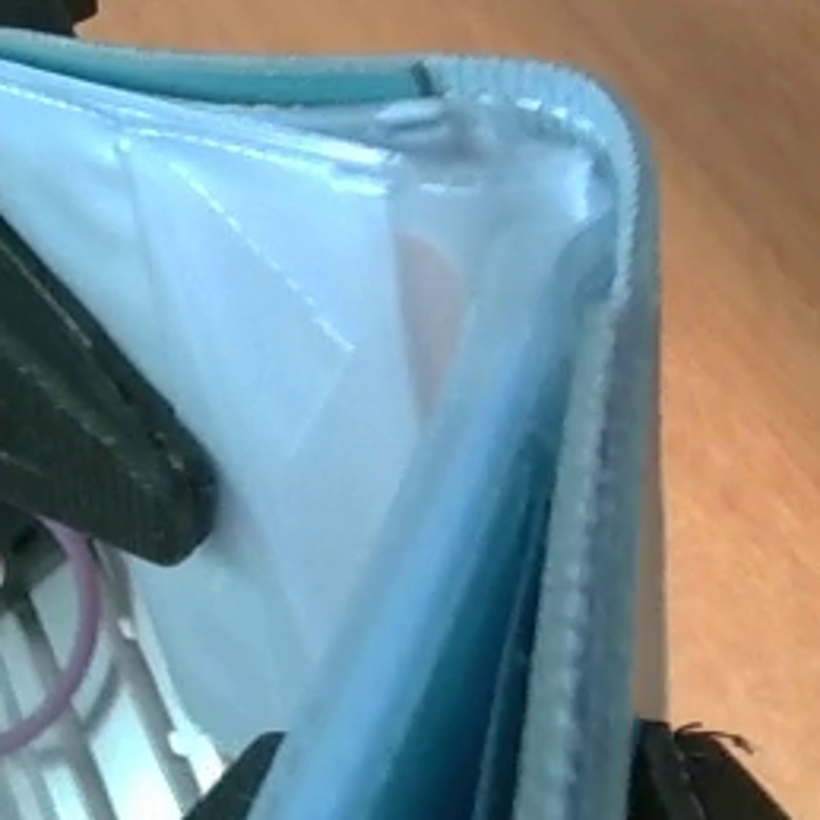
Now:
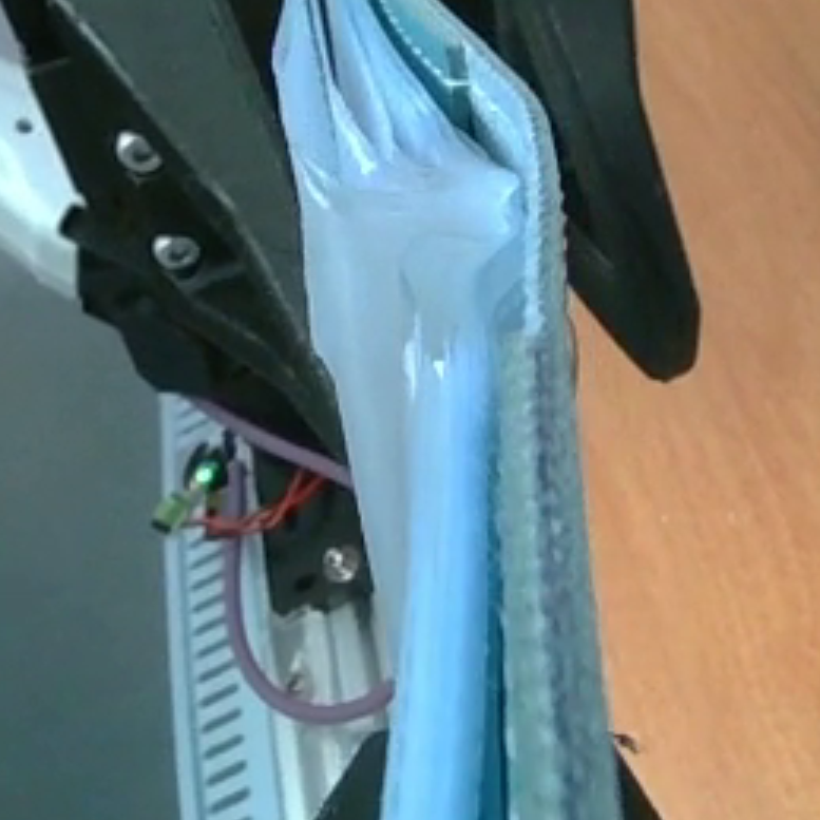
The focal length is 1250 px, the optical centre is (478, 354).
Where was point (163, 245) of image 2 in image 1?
moved
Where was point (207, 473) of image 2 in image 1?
out of view
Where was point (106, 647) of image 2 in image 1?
out of view
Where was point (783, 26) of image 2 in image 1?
out of view
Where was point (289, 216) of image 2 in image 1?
moved
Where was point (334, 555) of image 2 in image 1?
out of view
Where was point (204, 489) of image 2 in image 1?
out of view
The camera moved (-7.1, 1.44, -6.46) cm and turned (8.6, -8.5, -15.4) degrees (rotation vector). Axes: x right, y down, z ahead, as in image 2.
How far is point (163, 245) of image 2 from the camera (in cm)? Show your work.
Same point in image 1: it moved, so can't triangulate
Depth by eye ≈ 20.3 cm
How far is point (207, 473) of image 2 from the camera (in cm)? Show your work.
Same point in image 1: out of view, so can't triangulate
Depth by eye ≈ 52.8 cm
